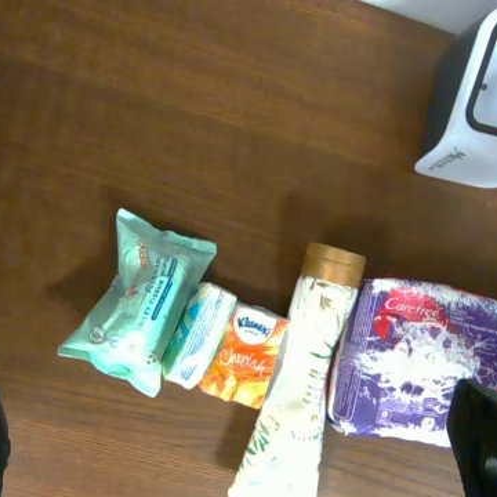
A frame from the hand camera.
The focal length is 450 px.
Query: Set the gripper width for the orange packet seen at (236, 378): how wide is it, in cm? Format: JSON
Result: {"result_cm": 4.5}
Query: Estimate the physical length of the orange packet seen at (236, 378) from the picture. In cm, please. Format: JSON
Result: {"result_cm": 7.4}
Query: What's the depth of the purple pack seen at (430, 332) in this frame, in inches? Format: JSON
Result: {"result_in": 13.2}
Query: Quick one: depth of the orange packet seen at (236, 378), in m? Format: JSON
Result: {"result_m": 0.346}
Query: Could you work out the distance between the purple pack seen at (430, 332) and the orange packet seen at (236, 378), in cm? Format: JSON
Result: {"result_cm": 15.0}
